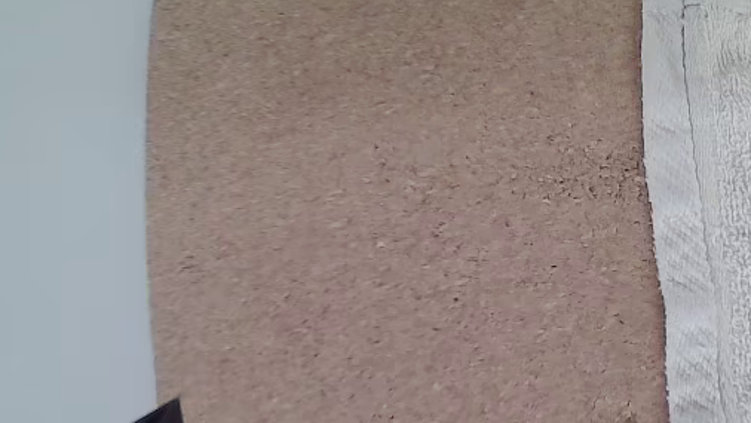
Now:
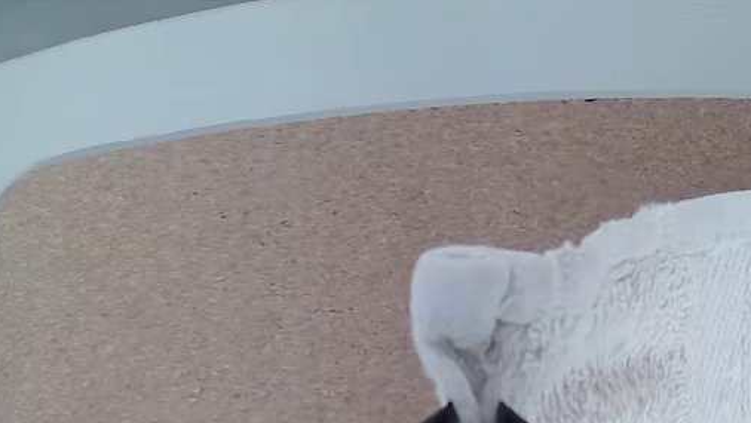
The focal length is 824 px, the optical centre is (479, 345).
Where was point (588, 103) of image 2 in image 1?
out of view
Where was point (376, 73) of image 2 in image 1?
out of view
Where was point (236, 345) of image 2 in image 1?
[473, 21]
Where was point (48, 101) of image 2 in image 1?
out of view
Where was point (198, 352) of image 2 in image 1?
[430, 30]
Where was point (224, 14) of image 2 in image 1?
out of view
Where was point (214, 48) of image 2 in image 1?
out of view
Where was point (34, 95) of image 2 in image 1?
out of view
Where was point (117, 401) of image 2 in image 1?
[333, 83]
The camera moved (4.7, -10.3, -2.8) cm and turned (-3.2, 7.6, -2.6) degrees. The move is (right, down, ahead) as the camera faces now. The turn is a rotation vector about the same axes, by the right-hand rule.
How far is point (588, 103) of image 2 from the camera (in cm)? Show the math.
Same point in image 1: out of view, so can't triangulate
Depth by eye ≈ 25.2 cm
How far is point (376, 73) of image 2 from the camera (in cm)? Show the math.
Same point in image 1: out of view, so can't triangulate
Depth by eye ≈ 24.5 cm
